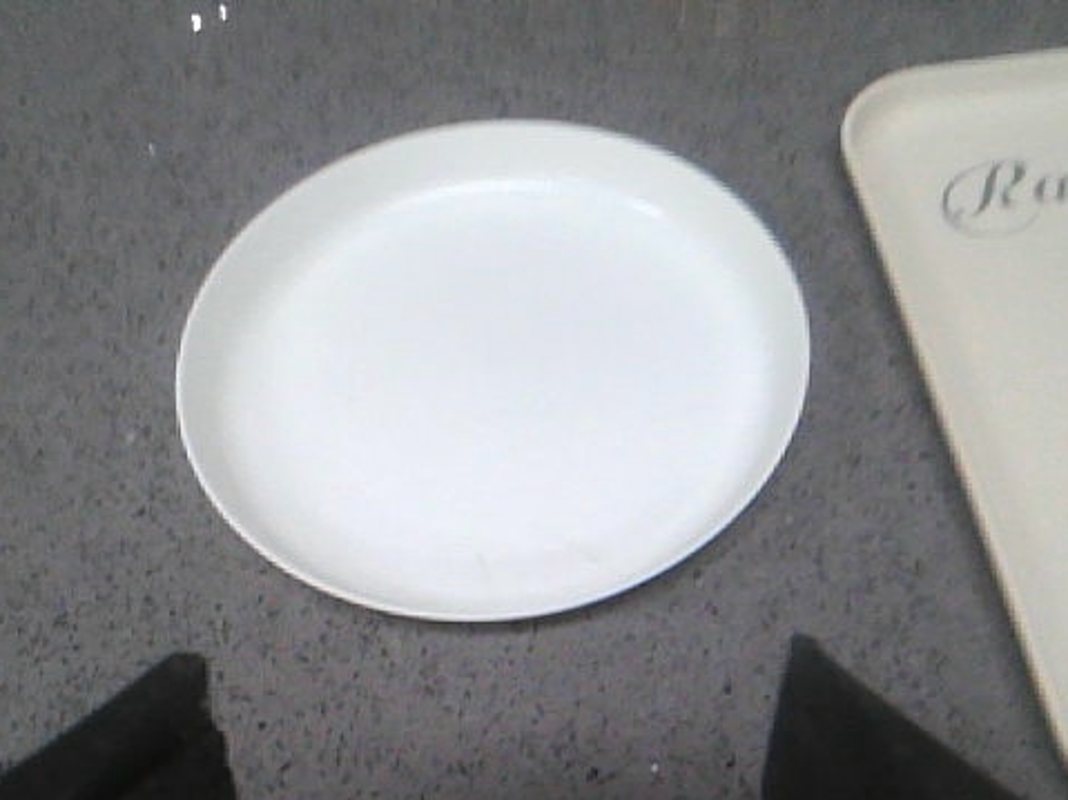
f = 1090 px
Exceeds 0.08 m in width: the plate located at <491, 368>?
yes
What depth would a depth sensor at the camera report for the plate located at <491, 368>? Reply in plain English.
Its depth is about 0.343 m.
